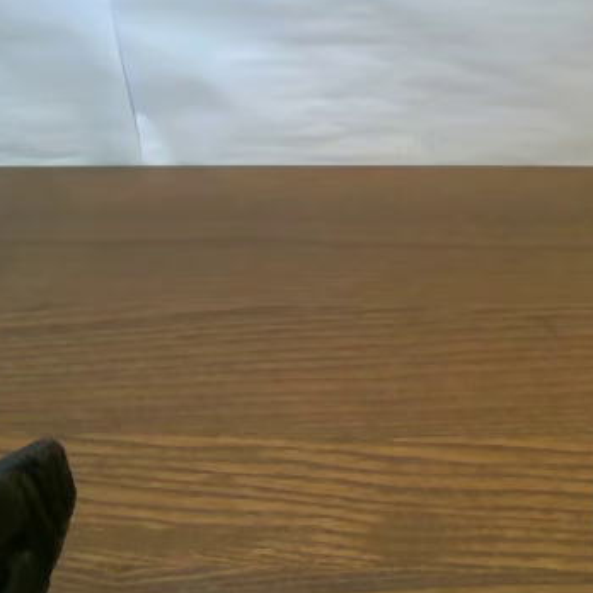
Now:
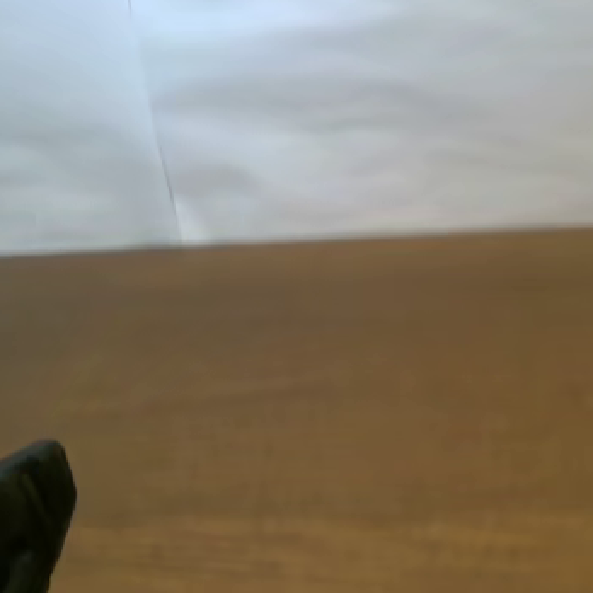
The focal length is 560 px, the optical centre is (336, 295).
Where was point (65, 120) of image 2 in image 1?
[15, 14]
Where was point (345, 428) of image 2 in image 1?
[309, 346]
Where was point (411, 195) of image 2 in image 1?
[389, 122]
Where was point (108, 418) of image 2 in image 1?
[54, 329]
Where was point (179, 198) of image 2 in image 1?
[141, 113]
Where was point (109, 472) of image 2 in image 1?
[53, 382]
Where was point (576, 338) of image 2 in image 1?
[552, 269]
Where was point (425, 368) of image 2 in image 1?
[395, 292]
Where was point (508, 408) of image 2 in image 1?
[480, 332]
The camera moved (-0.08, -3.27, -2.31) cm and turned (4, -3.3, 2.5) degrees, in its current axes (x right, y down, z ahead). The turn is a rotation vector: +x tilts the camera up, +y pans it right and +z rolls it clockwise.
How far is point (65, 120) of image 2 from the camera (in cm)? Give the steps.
Match in image 1: (15, 14)
Lens distortion: small
With the camera's turn undone = (15, 14) rotated by (-4, 3.3, -2.5) degrees = (55, 81)
Parallax in y = 81 - 120 = -39 px
Pixels from centre = 81 - 295 = -214 px
Depth = (focal length · move down - pixels from centre · move ahead) / parallax = (560 · (-3.27) - (-214) · (-2.31)) / (-39) = (-1831.2 - 494.34) / (-39) = -2325.54 / (-39) = 59.6 cm
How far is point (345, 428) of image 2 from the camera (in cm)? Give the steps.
Match in image 1: (309, 346)
Lens distortion: small
With the camera's turn undone = (309, 346) rotated by (-4, 3.3, -2.5) degrees = (344, 386)
Parallax in y = 386 - 428 = -42 px
Pixels from centre = 386 - 295 = 91 px
Depth = (focal length · move down - pixels from centre · move ahead) / parallax = (560 · (-3.27) - 91 · (-2.31)) / (-42) = (-1831.2 - (-210.21)) / (-42) = -1620.99 / (-42) = 38.6 cm
